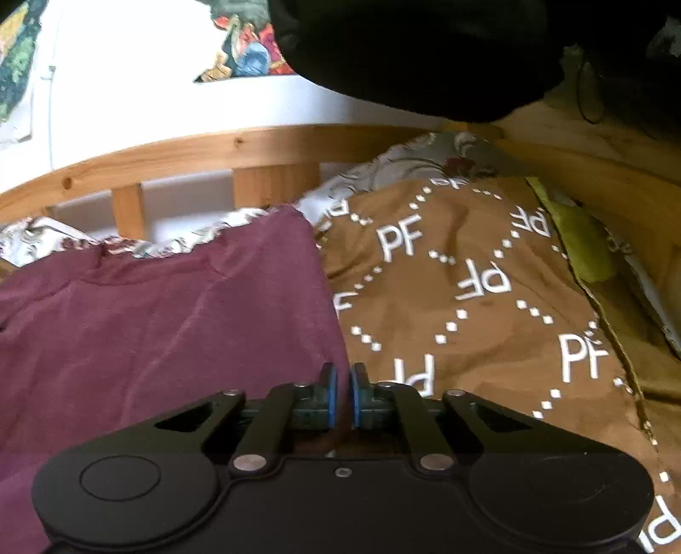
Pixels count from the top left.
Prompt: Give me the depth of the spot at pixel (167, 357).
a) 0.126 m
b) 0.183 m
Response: b

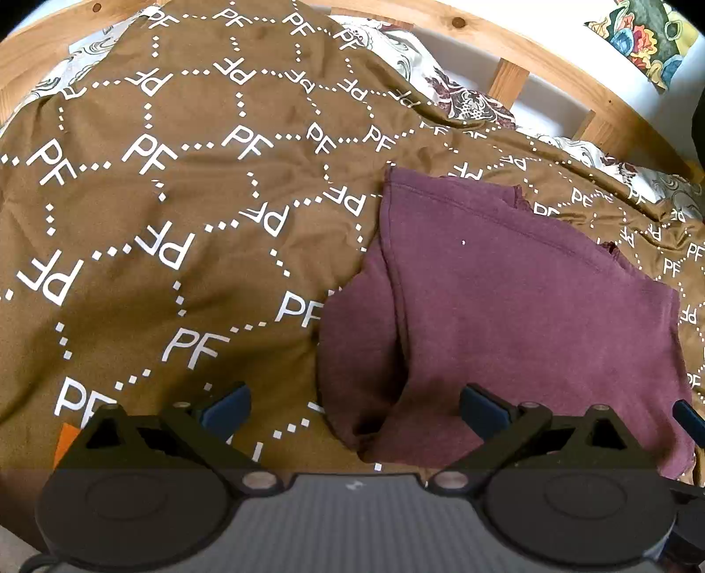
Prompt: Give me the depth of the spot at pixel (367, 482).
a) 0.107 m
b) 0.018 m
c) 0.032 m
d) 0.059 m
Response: d

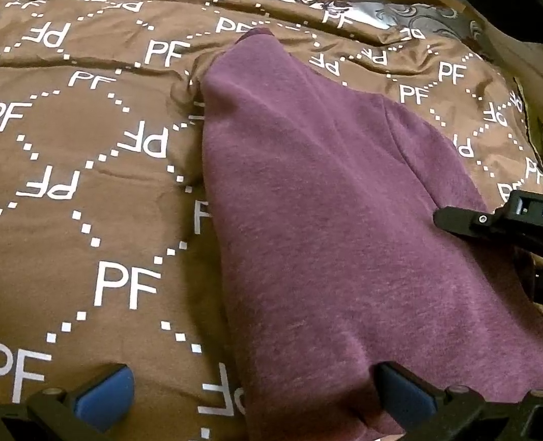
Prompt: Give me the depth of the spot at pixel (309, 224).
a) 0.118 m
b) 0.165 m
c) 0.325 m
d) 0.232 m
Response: b

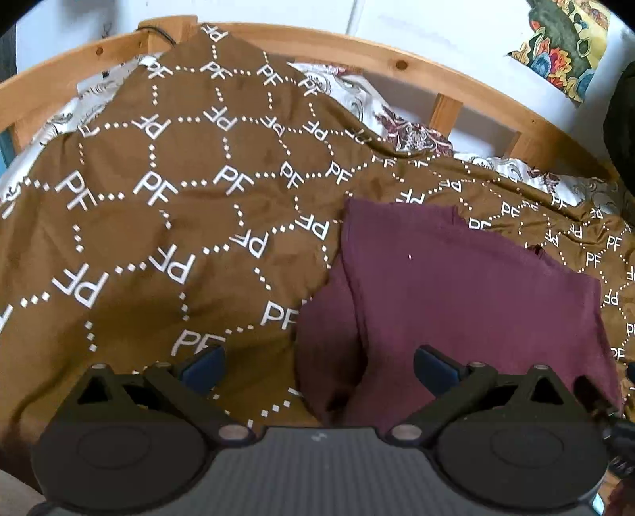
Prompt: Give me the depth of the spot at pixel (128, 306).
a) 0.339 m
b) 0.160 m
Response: b

